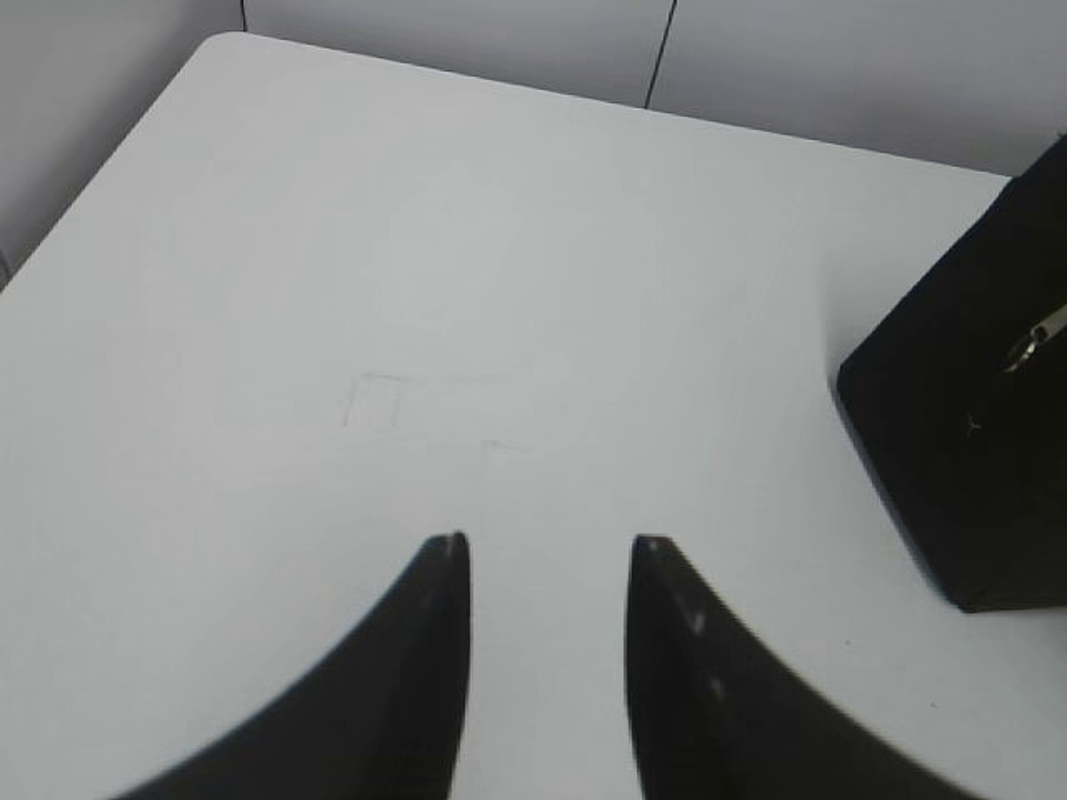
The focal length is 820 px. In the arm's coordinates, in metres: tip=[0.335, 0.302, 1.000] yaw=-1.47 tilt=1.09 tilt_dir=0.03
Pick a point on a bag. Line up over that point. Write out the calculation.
Bag: pixel (976, 434)
Going straight down, the gripper lands: below the image
Offset right in the image ≈ 0.222 m
Offset up in the image ≈ 0.180 m
Image right, in the arm's axes = (cos(yaw), sin(yaw)) = (cos(-1.47), sin(-1.47)) = (0.101, -0.995)
Image up, in the arm's axes = (-sin(yaw), cos(yaw)) = (0.995, 0.101)
Move = offset right × image right + offset up × image up = 0.222 × (0.101, -0.995) + 0.180 × (0.995, 0.101) = (0.202, -0.203) m
New position = tip + move = (0.335, 0.302) + (0.202, -0.203) = (0.537, 0.099) m
Distance to move = √(0.202² + (-0.203)²) = 0.286 m
Lined up before moving (within 0.02 m)? 0.286 ≥ 0.02, so no
